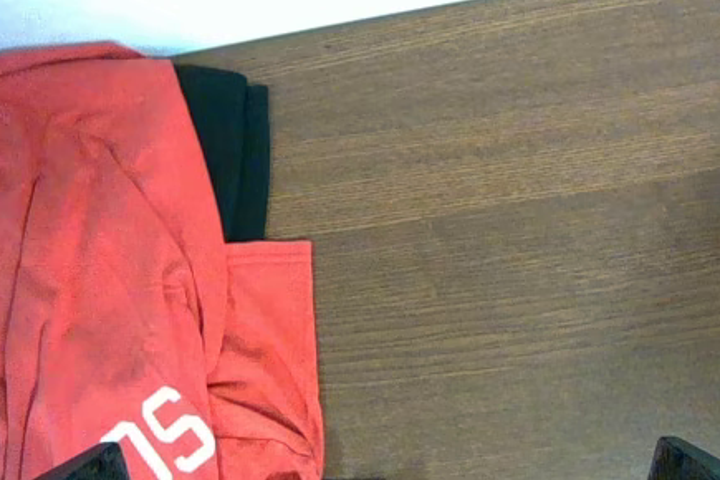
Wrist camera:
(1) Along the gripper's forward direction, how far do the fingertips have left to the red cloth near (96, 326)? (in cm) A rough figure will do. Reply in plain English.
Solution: About 22 centimeters, forward only.
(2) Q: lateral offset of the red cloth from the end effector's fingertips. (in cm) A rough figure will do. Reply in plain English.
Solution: 19 centimeters left, more or less.
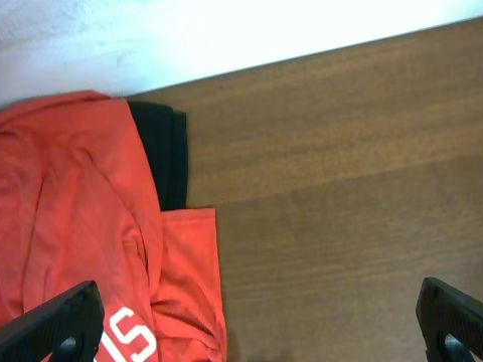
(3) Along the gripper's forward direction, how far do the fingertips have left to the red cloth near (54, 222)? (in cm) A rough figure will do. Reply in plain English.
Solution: About 21 centimeters, forward only.
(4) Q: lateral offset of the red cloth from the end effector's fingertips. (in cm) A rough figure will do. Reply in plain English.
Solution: 21 centimeters left, more or less.
